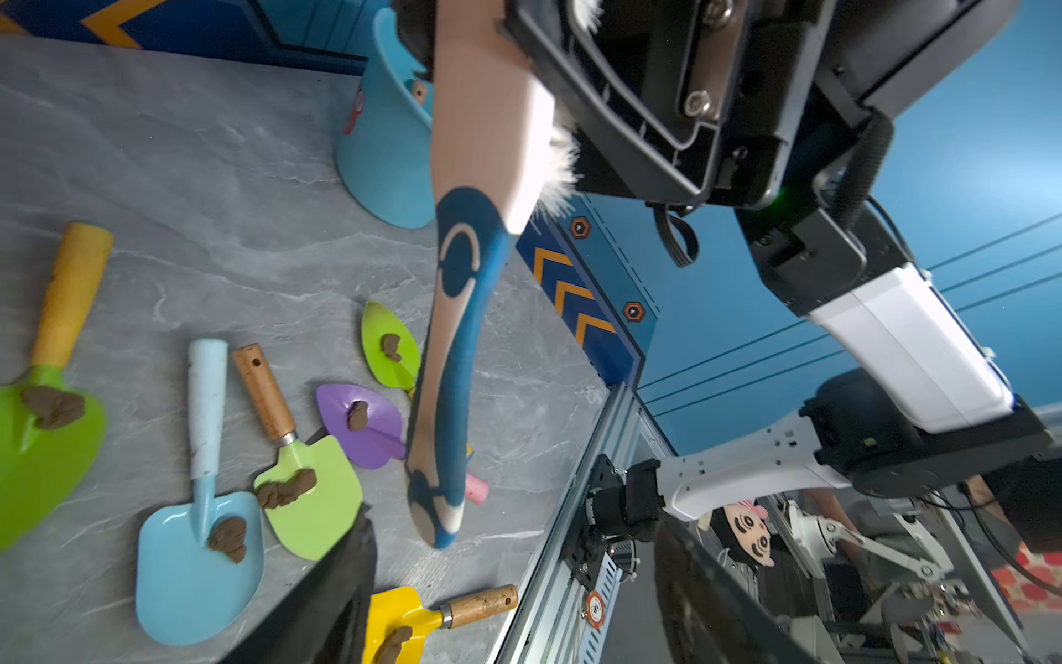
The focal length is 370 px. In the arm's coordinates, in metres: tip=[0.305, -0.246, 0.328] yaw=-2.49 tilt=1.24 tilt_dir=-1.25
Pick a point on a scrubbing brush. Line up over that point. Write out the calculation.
Scrubbing brush: at (503, 153)
Spot straight below the gripper: (444, 552)
Gap right in the picture: about -0.042 m, ignoring height (the point only appears right of the landing spot because of the viewpoint)
Gap up in the picture: about 0.066 m
Picture right, in the arm's axes = (cos(yaw), sin(yaw)) = (cos(-2.49), sin(-2.49)) = (-0.795, -0.606)
Picture up, in the arm's axes = (-sin(yaw), cos(yaw)) = (0.606, -0.795)
Move = gap right * picture right + gap up * picture up = -0.042 * (-0.795, -0.606) + 0.066 * (0.606, -0.795) = (0.073, -0.027) m
Goal = tip + move = (0.305, -0.246) + (0.073, -0.027) = (0.378, -0.273) m
Length of the move = sqrt(0.073^2 + (-0.027)^2) = 0.078 m
Lined up to begin with (within 0.02 m)? 0.078 >= 0.02, so no
